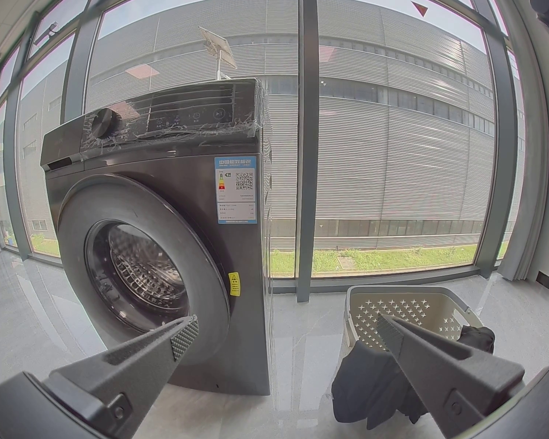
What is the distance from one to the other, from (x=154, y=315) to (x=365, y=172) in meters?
1.068

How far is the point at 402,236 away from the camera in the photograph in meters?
1.021

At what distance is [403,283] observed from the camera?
40.01 inches

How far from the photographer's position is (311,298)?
994mm

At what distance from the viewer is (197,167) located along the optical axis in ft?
0.944

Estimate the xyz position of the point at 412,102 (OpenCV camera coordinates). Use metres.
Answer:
(0.745, -0.647, 0.793)

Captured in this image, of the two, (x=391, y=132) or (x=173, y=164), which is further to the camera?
(x=391, y=132)

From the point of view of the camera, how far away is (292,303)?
3.144 feet

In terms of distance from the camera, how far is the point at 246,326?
1.239ft

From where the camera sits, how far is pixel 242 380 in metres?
0.444

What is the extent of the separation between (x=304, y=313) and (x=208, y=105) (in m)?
0.931

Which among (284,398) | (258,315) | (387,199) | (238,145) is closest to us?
(238,145)

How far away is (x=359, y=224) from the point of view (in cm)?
100.8

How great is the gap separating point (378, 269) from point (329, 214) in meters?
0.507

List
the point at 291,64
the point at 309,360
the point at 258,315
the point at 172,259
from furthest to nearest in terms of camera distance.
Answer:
the point at 291,64
the point at 309,360
the point at 258,315
the point at 172,259

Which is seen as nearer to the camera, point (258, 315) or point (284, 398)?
point (258, 315)

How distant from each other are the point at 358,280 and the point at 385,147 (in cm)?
77.8

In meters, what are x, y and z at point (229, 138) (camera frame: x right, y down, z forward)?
(-0.069, -0.123, 0.272)

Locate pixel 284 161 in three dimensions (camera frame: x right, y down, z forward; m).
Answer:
(0.047, -0.282, 0.906)

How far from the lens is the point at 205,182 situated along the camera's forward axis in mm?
295

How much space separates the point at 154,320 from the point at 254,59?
1135 mm

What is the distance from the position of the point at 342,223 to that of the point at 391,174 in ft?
1.275

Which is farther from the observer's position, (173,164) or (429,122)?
(429,122)
